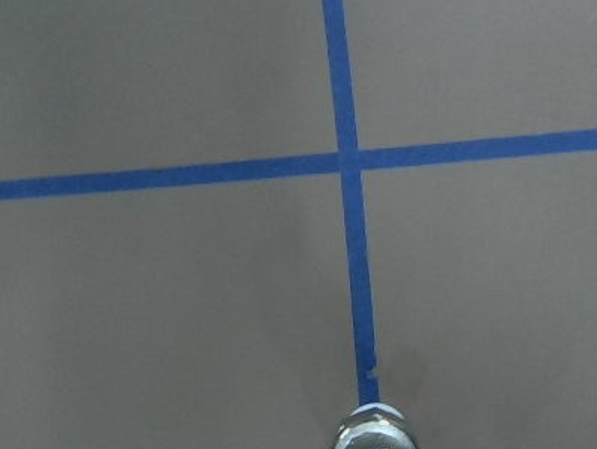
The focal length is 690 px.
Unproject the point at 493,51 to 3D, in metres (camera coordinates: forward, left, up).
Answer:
(0.318, -0.092, 0.082)

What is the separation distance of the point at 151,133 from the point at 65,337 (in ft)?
0.365

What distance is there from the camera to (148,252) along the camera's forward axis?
1.144 ft

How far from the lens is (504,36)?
0.316m

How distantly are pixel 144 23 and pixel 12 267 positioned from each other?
14.0 cm

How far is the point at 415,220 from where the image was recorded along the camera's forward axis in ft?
1.076

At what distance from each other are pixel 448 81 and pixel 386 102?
31 mm

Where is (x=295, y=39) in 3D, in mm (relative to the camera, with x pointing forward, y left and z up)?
(331, 1, 90)

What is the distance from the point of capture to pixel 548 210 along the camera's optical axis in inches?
12.53

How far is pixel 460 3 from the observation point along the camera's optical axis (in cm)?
31.9

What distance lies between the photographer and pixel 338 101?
33.0 cm

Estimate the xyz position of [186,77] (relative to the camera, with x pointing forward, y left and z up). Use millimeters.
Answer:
(340, 55, 73)

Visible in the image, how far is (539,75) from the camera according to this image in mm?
315

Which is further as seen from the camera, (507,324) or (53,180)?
(53,180)

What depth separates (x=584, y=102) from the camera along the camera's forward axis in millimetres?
313

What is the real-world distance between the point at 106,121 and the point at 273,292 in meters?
0.119

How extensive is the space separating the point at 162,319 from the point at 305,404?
8.2 cm

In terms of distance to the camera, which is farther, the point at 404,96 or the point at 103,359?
the point at 103,359

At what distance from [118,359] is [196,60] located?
0.154 meters

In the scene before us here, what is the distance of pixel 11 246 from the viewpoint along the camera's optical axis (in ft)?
1.180

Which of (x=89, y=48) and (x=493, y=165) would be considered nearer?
(x=493, y=165)
